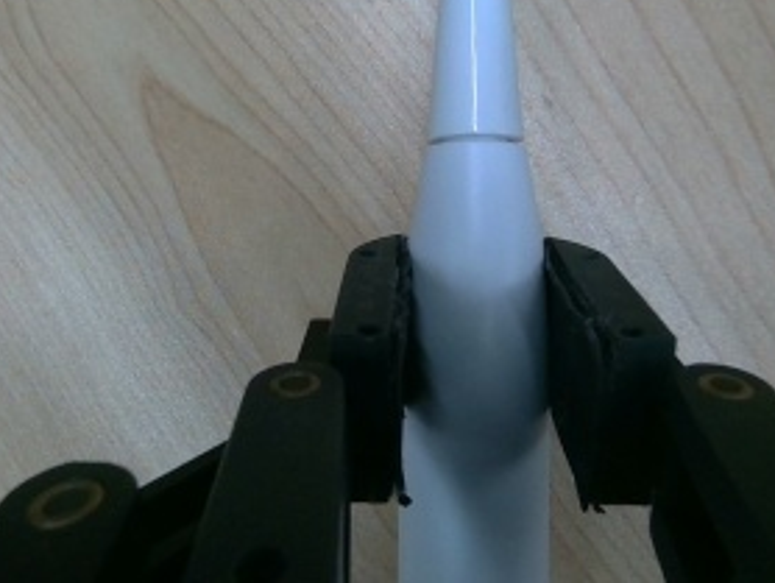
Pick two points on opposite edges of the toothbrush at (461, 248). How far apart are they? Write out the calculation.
True span ≈ 1.9 cm
Edges: (413, 248), (542, 248)
Apparent span = 542 - 413 = 129 px
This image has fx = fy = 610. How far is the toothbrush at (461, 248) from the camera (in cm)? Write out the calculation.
Depth = focal length · true span / apparent span = 610 · 1.9 / 129 = 9.0 cm
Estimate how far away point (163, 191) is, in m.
0.117
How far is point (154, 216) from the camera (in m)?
0.117
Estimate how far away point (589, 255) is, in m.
0.092
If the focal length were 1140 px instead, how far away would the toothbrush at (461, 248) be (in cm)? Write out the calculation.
Depth = focal length · true span / apparent span = 1140 · 1.9 / 129 = 16.8 cm
